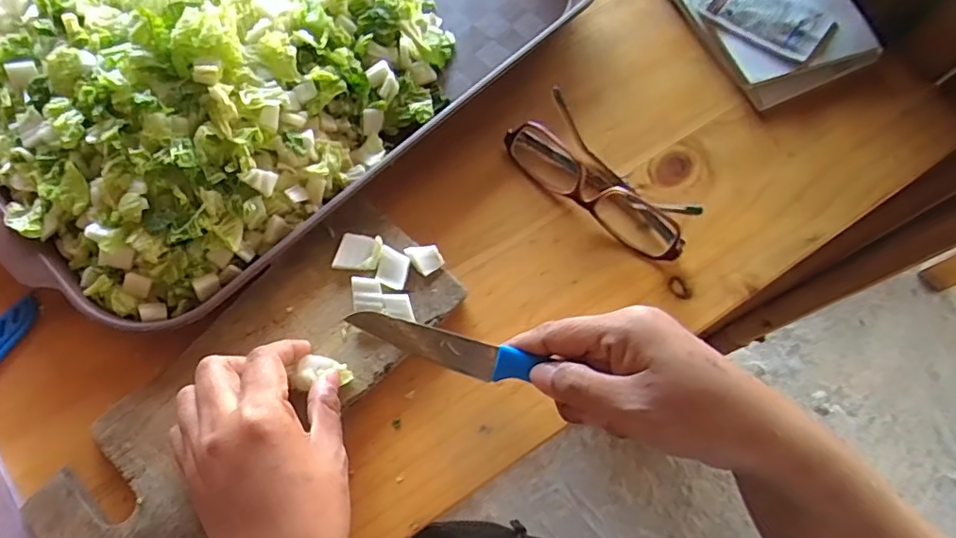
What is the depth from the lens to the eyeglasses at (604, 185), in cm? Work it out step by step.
Opposite edges: (524, 122), (682, 252)
Real size parallel to the image plane ≈ 13.4 cm
Apparent size = √((682 − 524)² + (252 − 122)²) = 205 px
Focal length ≈ 570 px
Distance from the camera = focal length × real size ÷ apparent size = 570 × 13.4 ÷ 205 = 37.3 cm
